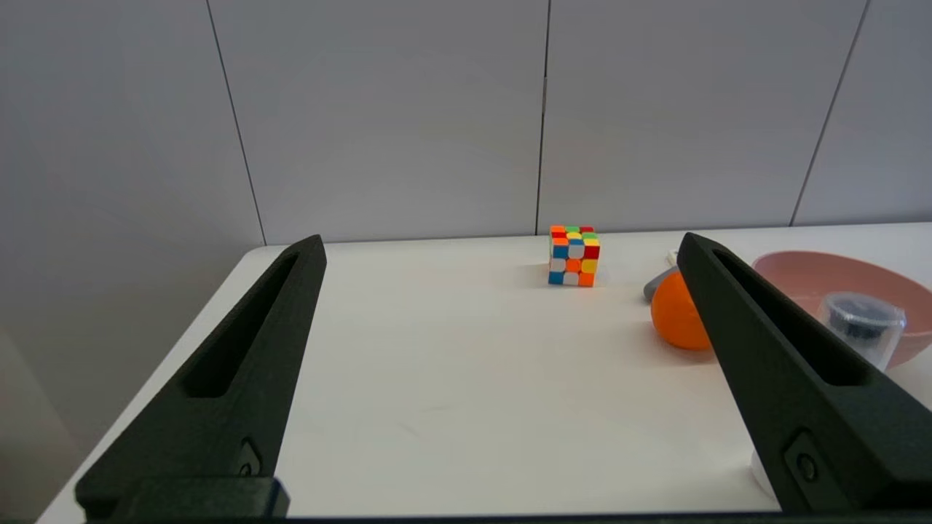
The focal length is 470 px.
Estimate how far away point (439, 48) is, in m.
0.571
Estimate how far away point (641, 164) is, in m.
0.663
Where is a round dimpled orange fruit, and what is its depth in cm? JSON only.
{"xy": [678, 322], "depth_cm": 44.3}
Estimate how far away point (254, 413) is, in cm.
7.7
